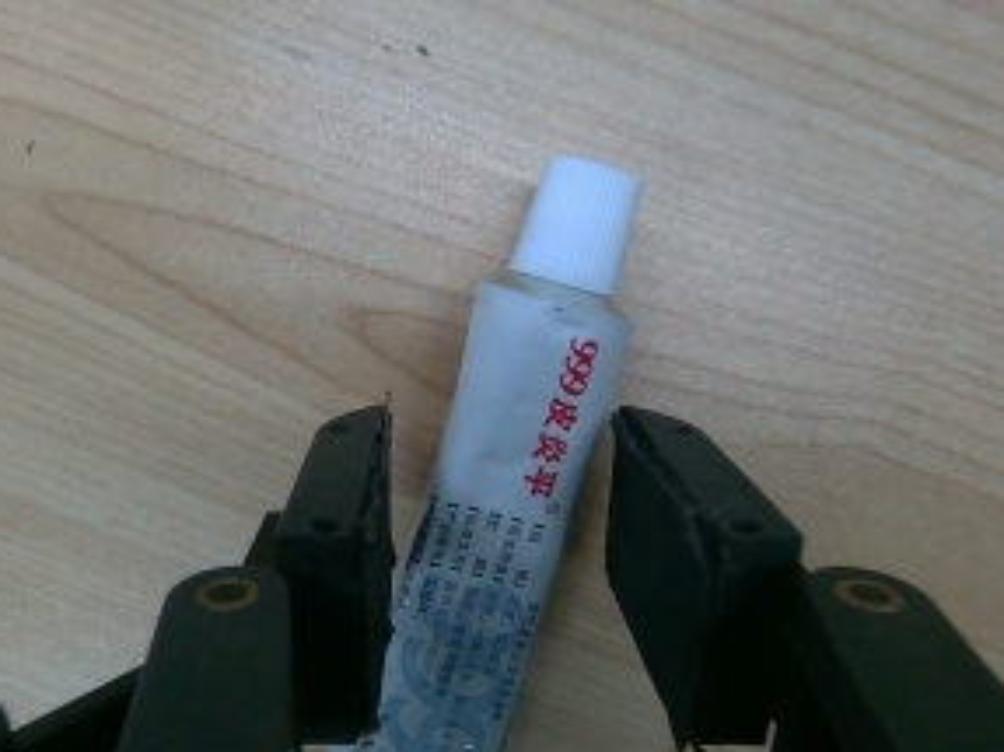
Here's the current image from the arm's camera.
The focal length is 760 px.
Prompt: Tell me the distance from the viewpoint to the white cap. Tell me briefly.
Response: I'd estimate 10 centimetres.

